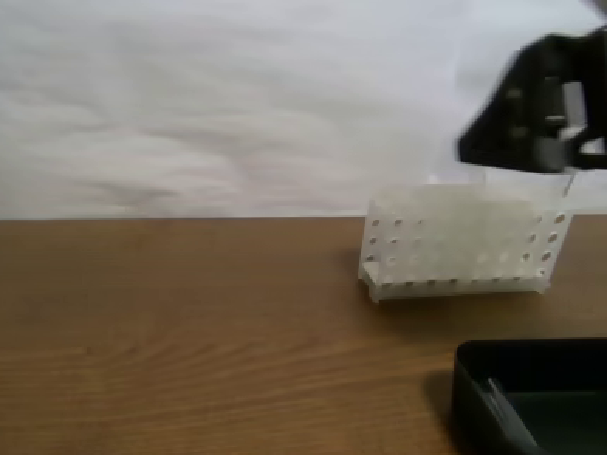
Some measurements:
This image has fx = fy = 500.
[request] The perforated white block length?
[reply] 17.9 centimeters.
[request] Would a 20 centimeters slot accommodate the perforated white block widthwise? Return a boolean.
[reply] True
[request] How far does the camera sit from the perforated white block?
[reply] 44.9 centimeters.
